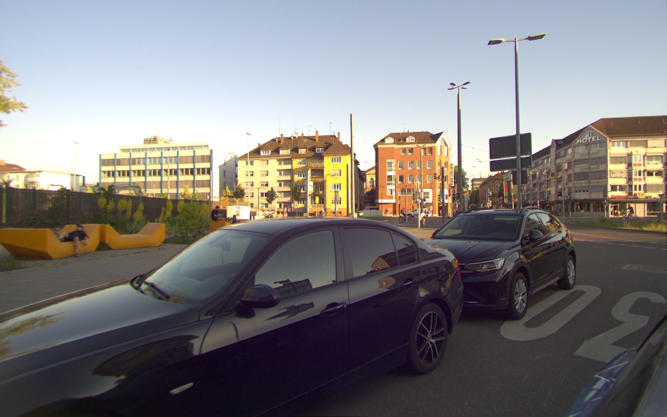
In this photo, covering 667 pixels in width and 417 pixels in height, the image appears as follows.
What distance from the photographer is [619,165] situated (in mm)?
73313

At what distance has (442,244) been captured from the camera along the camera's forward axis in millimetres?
4082

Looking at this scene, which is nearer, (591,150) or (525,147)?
(525,147)

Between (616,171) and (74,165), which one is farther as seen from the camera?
(616,171)

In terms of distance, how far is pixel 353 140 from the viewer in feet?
111

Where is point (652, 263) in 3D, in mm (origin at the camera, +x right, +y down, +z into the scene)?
(8260, 1446, 8810)

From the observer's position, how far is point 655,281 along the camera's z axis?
665 cm

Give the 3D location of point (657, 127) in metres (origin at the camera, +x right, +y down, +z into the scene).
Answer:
(69.65, -15.77, 73.20)

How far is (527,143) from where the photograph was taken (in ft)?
49.7

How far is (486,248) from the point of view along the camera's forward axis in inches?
189

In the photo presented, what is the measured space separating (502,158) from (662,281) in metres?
9.95

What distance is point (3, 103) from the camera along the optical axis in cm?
2332

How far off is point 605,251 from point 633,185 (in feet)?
270

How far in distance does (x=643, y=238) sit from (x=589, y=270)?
12.0 m

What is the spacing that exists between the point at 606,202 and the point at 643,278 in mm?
81894

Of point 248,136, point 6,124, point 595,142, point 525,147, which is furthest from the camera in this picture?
point 595,142

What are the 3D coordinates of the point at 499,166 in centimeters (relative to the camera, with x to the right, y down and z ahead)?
(790, -166, 1596)

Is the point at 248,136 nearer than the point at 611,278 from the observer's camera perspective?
No

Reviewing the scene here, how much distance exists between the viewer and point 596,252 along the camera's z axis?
11.6 meters

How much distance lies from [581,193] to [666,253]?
81.6 metres

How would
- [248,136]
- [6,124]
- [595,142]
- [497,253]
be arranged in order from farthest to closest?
[595,142]
[248,136]
[6,124]
[497,253]

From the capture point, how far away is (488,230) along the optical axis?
6.71 metres

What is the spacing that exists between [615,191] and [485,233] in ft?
293
